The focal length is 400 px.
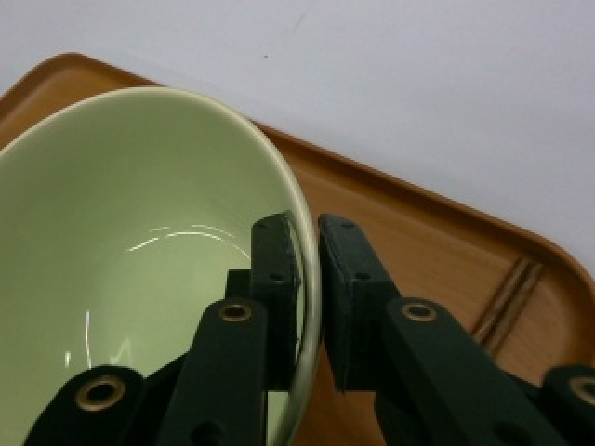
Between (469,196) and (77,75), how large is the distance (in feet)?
0.935

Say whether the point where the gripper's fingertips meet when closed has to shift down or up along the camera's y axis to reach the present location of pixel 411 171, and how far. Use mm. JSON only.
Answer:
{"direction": "up", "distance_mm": 33}

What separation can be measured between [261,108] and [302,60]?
43 millimetres

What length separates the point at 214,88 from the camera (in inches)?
10.14

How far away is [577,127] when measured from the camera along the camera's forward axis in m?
0.193

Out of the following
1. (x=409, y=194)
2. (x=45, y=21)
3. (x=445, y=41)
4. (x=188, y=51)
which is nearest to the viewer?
(x=409, y=194)

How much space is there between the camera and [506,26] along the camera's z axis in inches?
9.11

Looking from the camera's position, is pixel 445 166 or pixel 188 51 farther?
pixel 188 51

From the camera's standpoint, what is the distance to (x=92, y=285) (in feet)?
0.439

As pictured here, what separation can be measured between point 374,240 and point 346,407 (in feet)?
0.230

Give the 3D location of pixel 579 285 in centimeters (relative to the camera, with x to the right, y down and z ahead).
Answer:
(10.0, 2.2, 15.0)

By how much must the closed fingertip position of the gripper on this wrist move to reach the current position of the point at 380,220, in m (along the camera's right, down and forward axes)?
(0.037, -0.010, 0.073)

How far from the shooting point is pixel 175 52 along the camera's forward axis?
0.935 feet

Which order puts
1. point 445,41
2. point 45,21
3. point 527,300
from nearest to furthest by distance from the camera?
point 527,300 → point 445,41 → point 45,21

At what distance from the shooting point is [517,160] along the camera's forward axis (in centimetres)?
19.1

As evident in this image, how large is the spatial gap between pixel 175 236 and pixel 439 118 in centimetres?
14.8

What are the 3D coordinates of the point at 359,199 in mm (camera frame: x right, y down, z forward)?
(29, -11, 193)

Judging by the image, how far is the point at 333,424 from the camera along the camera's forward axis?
14.9 cm

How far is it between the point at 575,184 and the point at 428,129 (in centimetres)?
6.7

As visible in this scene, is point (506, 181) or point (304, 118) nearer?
point (506, 181)

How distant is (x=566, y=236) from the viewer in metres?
0.170

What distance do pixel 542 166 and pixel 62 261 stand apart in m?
0.199

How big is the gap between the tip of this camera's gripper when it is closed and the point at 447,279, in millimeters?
83

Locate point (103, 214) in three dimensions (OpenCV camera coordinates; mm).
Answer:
(-64, -3, 129)

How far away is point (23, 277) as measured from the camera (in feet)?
0.386

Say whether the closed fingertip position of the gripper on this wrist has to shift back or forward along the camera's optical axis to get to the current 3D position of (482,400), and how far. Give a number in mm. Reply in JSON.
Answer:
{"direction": "back", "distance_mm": 61}
